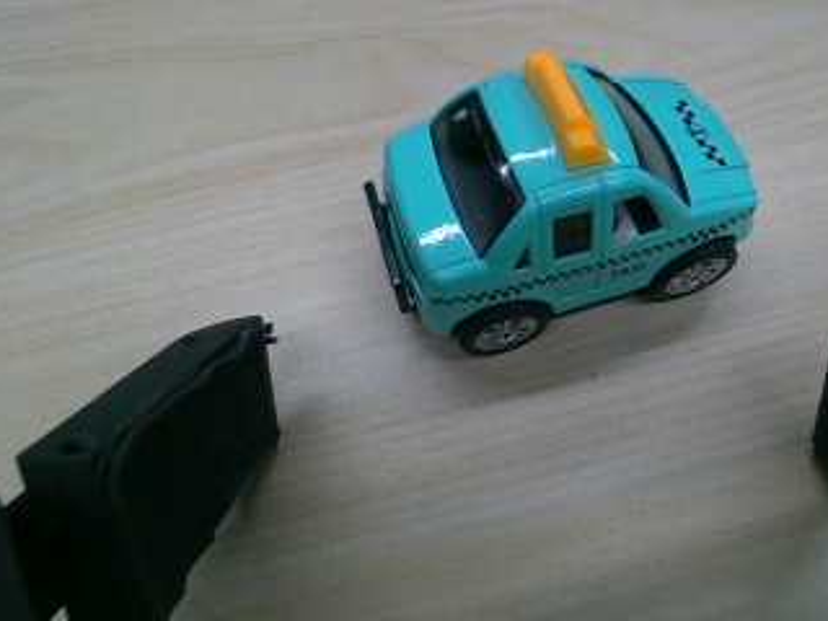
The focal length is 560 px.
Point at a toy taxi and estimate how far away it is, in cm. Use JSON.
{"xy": [567, 210], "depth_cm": 8.2}
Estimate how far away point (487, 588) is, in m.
0.088
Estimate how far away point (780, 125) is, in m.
0.129
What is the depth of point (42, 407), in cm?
10.1
